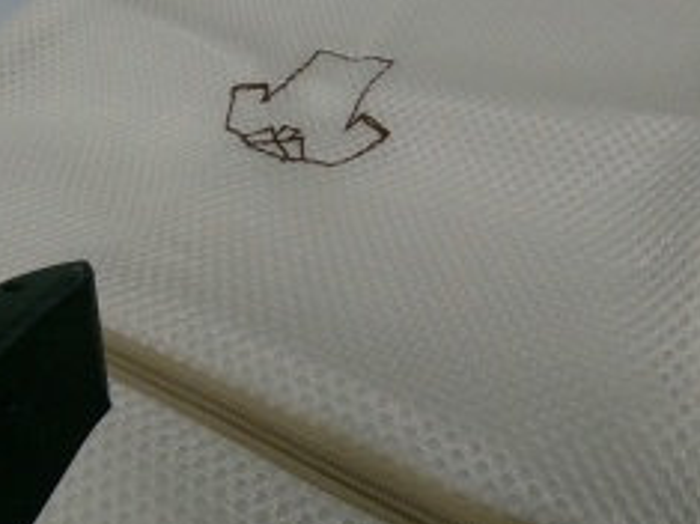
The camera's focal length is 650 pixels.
Input: At what distance from the camera does point column 236, row 483 appear? (in millimeters)
Output: 152
Input: How far off is point column 233, row 40 from whoever took this picture? (in millimeters)
Output: 262
Input: Depth estimate for point column 153, row 180, please. (in millimeters)
Output: 216
Input: How far back from the lens is point column 448, row 132? (in millimeters)
Output: 221
Input: what depth is point column 409, row 272 at
(in millimeters)
Output: 185
